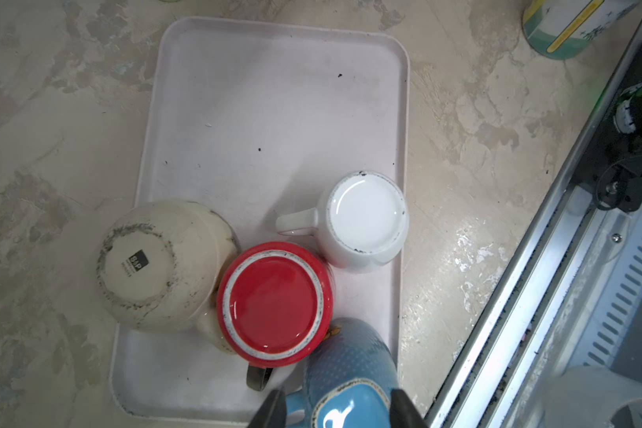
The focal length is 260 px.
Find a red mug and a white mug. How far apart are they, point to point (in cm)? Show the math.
Red mug: pixel (275, 294), depth ≈ 18.5 cm
White mug: pixel (357, 222), depth ≈ 17.3 cm
Gap in the image plane ≈ 7.3 cm
Depth gap = 18.5 - 17.3 = 1.2 cm
Straight-line distance = √(gap in the image plane² + depth gap²) = √(7.3² + 1.2²) = 7.4 cm
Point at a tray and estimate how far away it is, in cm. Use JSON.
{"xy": [278, 109], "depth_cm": 28.9}
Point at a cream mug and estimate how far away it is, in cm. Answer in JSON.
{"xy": [168, 249], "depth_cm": 18.1}
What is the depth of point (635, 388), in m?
0.226
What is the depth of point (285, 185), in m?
0.280
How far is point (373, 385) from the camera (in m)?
0.160
